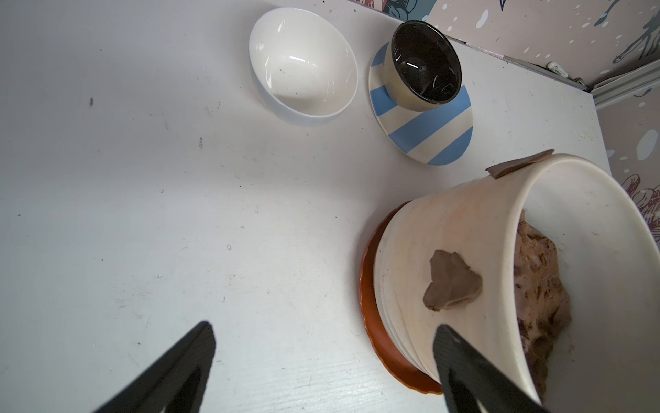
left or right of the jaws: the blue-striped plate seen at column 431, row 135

right

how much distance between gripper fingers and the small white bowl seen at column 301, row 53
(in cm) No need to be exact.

28 cm

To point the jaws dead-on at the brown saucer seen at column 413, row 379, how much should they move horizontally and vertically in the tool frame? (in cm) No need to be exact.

10 cm right and 21 cm down

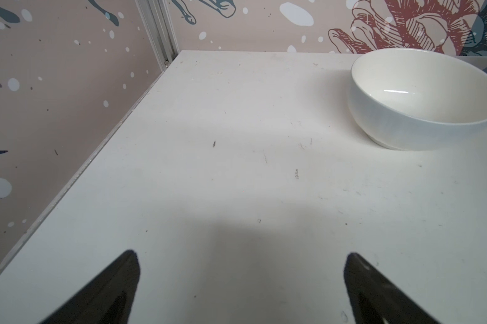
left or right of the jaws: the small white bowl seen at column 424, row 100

right

